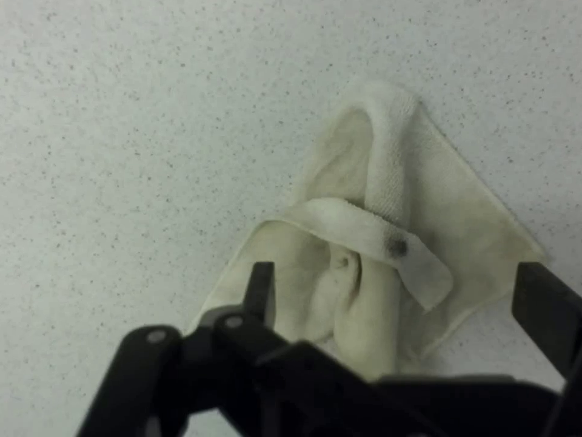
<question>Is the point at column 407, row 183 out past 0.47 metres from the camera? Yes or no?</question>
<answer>No.</answer>
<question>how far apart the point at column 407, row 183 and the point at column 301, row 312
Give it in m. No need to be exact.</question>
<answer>The distance is about 0.12 metres.</answer>
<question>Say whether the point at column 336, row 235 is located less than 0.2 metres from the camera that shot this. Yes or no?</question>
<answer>No.</answer>
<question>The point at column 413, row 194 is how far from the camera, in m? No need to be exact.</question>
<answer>Somewhere near 0.30 metres.</answer>
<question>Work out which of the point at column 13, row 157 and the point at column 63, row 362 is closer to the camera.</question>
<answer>Looks like the point at column 13, row 157.</answer>
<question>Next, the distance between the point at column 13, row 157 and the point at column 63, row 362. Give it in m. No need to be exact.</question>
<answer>Roughly 0.16 metres.</answer>
